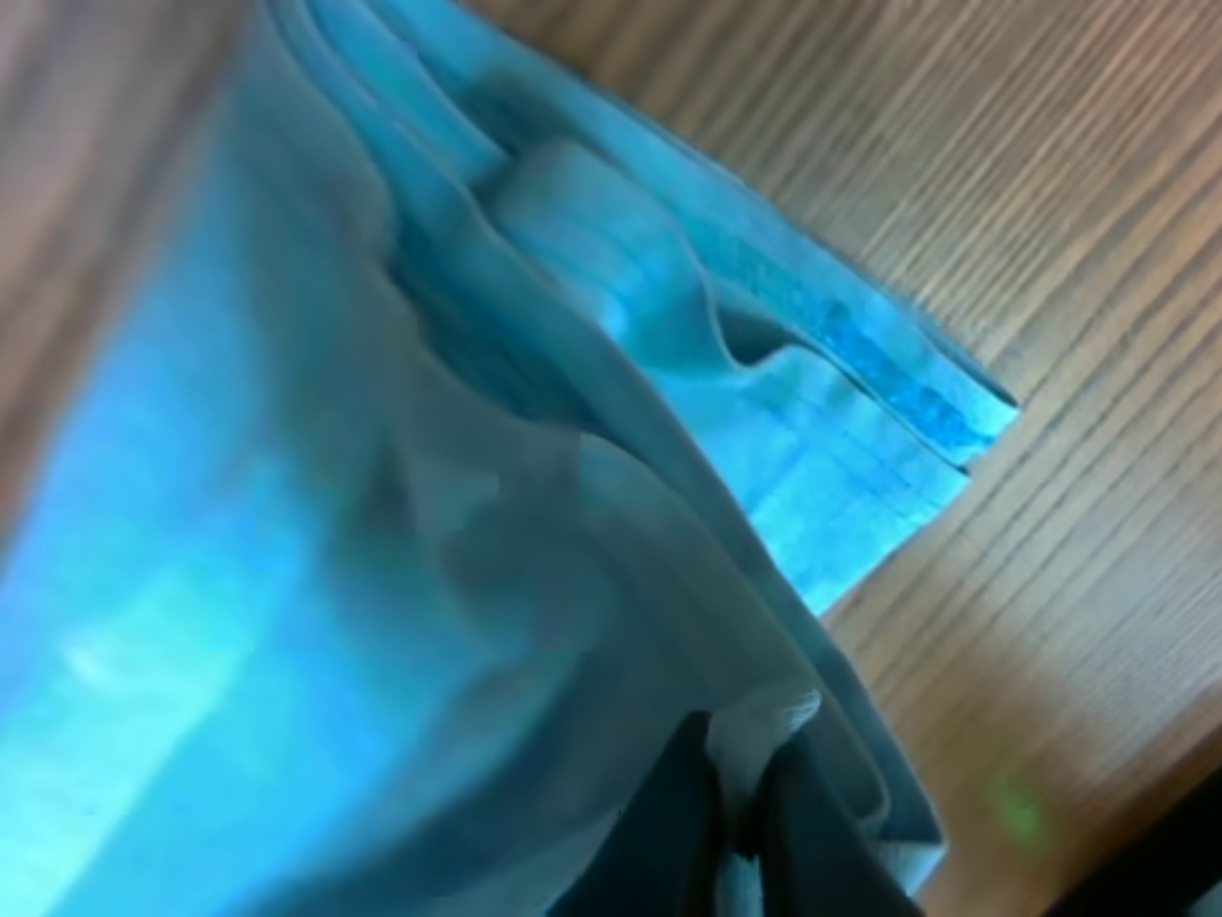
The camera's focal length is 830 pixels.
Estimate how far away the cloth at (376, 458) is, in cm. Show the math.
Actual span ≈ 17.7 cm
Endpoints: (49, 458), (973, 458)
Span in the image = 973 − 49 = 924 px
Depth = focal length × actual span / span in the image = 830 × 17.7 / 924 = 15.9 cm
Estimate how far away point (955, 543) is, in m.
0.206
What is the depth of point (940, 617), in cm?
21.9
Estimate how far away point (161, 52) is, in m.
0.119
